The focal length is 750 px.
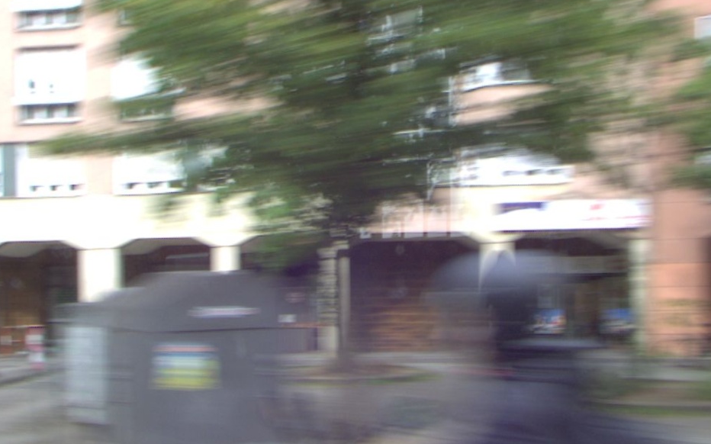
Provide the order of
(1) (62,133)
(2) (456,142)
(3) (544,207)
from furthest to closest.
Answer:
(3) (544,207), (2) (456,142), (1) (62,133)

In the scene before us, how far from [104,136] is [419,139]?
123 inches

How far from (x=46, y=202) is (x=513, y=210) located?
538 inches

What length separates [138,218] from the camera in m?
22.0

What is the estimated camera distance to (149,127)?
6.61m

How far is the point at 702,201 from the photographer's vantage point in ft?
67.4

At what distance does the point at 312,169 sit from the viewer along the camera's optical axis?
7.29 metres

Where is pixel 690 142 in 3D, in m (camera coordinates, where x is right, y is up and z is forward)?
(5.00, 1.12, 11.58)

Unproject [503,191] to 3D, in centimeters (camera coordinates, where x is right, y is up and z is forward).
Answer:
(410, 77, 2116)

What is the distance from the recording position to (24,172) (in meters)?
22.6

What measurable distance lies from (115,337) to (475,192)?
607 inches

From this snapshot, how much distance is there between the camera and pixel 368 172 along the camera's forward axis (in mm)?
8702

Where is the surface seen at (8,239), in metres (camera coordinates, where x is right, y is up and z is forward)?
(-10.46, -0.52, 22.35)

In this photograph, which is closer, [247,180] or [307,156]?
[247,180]

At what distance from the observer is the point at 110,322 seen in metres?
7.11

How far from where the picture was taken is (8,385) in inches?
582

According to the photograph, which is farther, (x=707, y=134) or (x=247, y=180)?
(x=707, y=134)

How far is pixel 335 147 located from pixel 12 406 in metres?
7.92

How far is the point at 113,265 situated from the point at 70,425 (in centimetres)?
1328

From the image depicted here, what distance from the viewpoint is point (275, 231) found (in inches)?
614

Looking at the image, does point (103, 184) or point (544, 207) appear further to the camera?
point (103, 184)

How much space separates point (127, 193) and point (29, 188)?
3.11 meters

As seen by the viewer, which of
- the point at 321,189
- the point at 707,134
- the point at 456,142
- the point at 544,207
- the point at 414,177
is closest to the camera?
the point at 414,177
